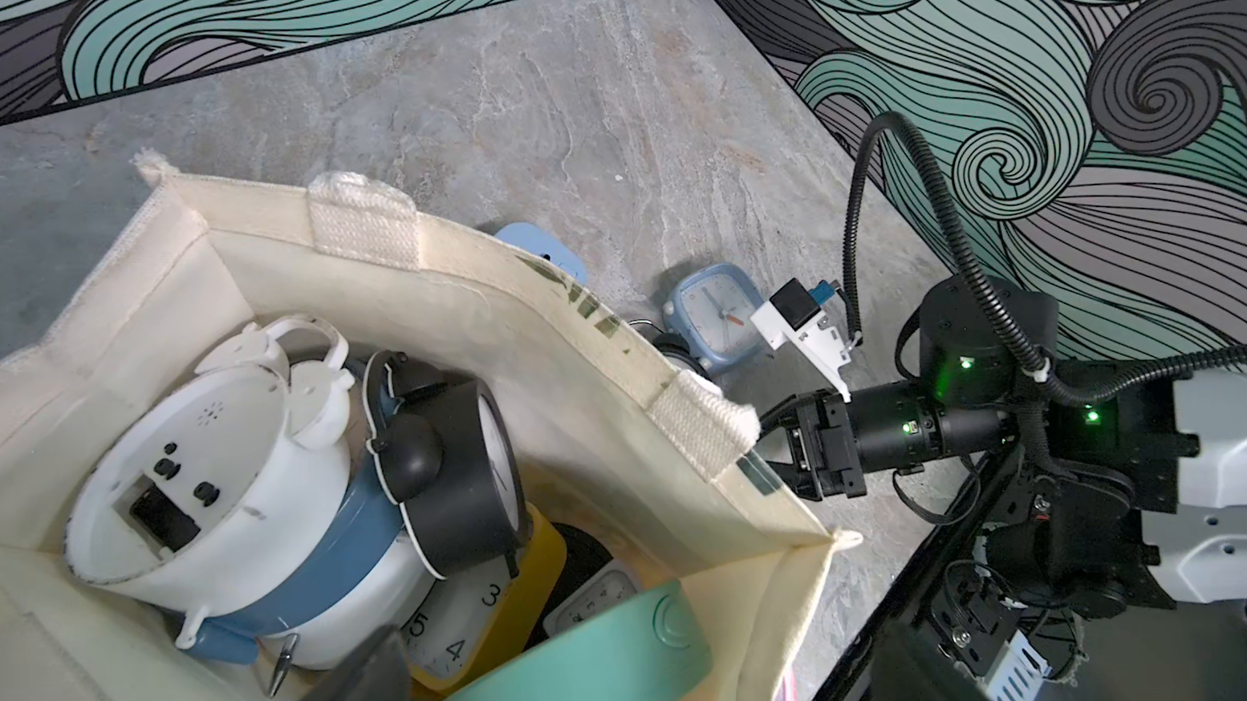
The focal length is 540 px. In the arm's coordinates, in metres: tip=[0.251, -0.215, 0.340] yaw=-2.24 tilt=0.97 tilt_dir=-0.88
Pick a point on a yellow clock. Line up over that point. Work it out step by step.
Yellow clock: pixel (529, 585)
Spot straight below the gripper: (516, 631)
Offset right in the image ~ 0.005 m
Offset up in the image ~ 0.022 m
Image right, in the arm's axes = (cos(yaw), sin(yaw)) = (cos(-2.24), sin(-2.24)) = (-0.620, -0.784)
Image up, in the arm's axes = (-sin(yaw), cos(yaw)) = (0.784, -0.620)
Move = offset right * image right + offset up * image up = 0.005 * (-0.620, -0.784) + 0.022 * (0.784, -0.620) = (0.014, -0.018) m
Target = tip + move = (0.251, -0.215) + (0.014, -0.018) = (0.265, -0.233) m
Length of the move = sqrt(0.014**2 + (-0.018)**2) = 0.023 m
Lined up already (within 0.02 m)? 0.023 >= 0.02, so no
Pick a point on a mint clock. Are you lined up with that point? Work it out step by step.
Mint clock: pixel (573, 682)
Spot straight below the gripper: (516, 631)
Offset right in the image ~ 0.014 m
Offset up in the image ~ -0.016 m
Image right, in the arm's axes = (cos(yaw), sin(yaw)) = (cos(-2.24), sin(-2.24)) = (-0.620, -0.784)
Image up, in the arm's axes = (-sin(yaw), cos(yaw)) = (0.784, -0.620)
Move = offset right * image right + offset up * image up = 0.014 * (-0.620, -0.784) + (-0.016) * (0.784, -0.620) = (-0.021, -0.001) m
Target = tip + move = (0.251, -0.215) + (-0.021, -0.001) = (0.230, -0.216) m
Length of the move = sqrt((-0.021)**2 + (-0.001)**2) = 0.021 m
Lined up (within 0.02 m)? 0.021 >= 0.02, so no
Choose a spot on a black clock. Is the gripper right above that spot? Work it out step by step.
Black clock: pixel (456, 477)
Spot straight below the gripper: (516, 631)
Offset right in the image ~ -0.040 m
Offset up in the image ~ 0.058 m
Image right, in the arm's axes = (cos(yaw), sin(yaw)) = (cos(-2.24), sin(-2.24)) = (-0.620, -0.784)
Image up, in the arm's axes = (-sin(yaw), cos(yaw)) = (0.784, -0.620)
Move = offset right * image right + offset up * image up = -0.040 * (-0.620, -0.784) + 0.058 * (0.784, -0.620) = (0.070, -0.005) m
Target = tip + move = (0.251, -0.215) + (0.070, -0.005) = (0.321, -0.220) m
Length of the move = sqrt(0.070**2 + (-0.005)**2) = 0.070 m
Lined up (within 0.02 m)? 0.070 >= 0.02, so no
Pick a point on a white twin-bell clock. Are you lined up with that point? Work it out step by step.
White twin-bell clock: pixel (216, 457)
Spot straight below the gripper: (516, 631)
Offset right in the image ~ -0.129 m
Offset up in the image ~ 0.057 m
Image right, in the arm's axes = (cos(yaw), sin(yaw)) = (cos(-2.24), sin(-2.24)) = (-0.620, -0.784)
Image up, in the arm's axes = (-sin(yaw), cos(yaw)) = (0.784, -0.620)
Move = offset right * image right + offset up * image up = -0.129 * (-0.620, -0.784) + 0.057 * (0.784, -0.620) = (0.125, 0.066) m
Target = tip + move = (0.251, -0.215) + (0.125, 0.066) = (0.376, -0.149) m
Length of the move = sqrt(0.125**2 + 0.066**2) = 0.141 m
Lined up (within 0.02 m)? 0.141 >= 0.02, so no
